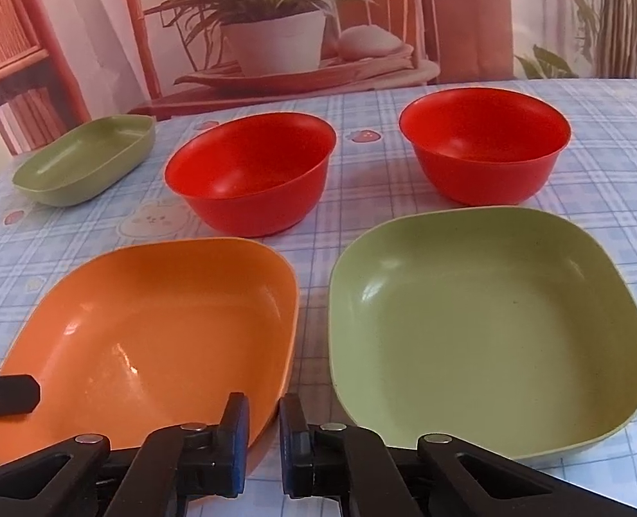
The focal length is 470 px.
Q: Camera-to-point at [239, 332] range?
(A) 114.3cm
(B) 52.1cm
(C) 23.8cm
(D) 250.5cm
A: (C)
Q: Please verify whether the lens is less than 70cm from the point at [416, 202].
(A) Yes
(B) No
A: (A)
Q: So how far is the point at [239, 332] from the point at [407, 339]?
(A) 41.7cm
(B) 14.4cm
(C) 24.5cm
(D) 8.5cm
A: (D)
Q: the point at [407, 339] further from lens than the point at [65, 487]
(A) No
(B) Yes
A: (B)
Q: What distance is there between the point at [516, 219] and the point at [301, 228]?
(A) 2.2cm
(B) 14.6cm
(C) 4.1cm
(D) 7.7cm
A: (B)
